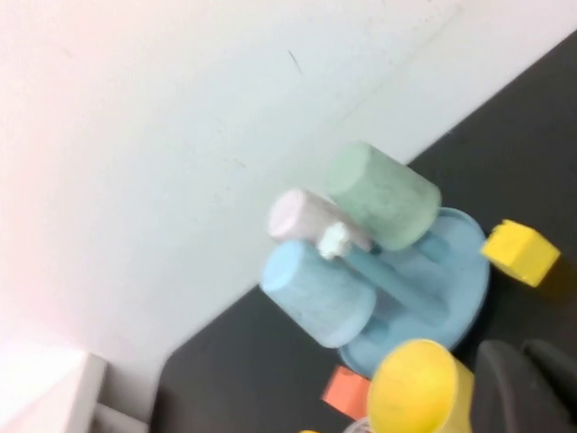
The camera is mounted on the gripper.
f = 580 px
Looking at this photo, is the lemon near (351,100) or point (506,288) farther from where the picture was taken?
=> no lemon in this image
Which lies at a shorter distance from the camera: point (165,327) or point (202,166)?
=> point (202,166)
What distance separates the cup near (417,394) from point (295,155) in cm?
=> about 35.4 centimetres
What is the direct line distance between point (357,159) and point (274,377) in cm?
=> about 31.1 centimetres
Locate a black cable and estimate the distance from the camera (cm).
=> not in this picture
